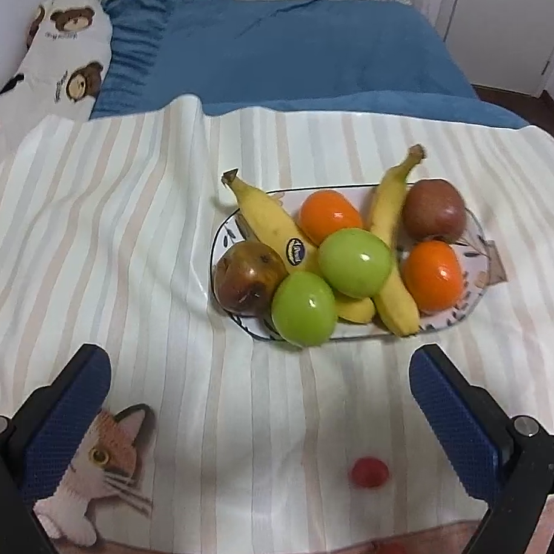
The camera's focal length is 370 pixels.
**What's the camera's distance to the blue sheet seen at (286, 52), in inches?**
42.6 in from the camera.

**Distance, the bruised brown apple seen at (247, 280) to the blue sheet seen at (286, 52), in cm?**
approx 100.6 cm

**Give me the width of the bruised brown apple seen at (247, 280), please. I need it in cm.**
About 5.8 cm across.

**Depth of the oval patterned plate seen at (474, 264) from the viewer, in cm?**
It's roughly 32.5 cm from the lens.

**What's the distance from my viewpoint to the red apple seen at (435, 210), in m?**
Roughly 0.310 m from the viewpoint.

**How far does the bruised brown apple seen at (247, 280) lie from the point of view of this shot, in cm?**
About 30.1 cm.

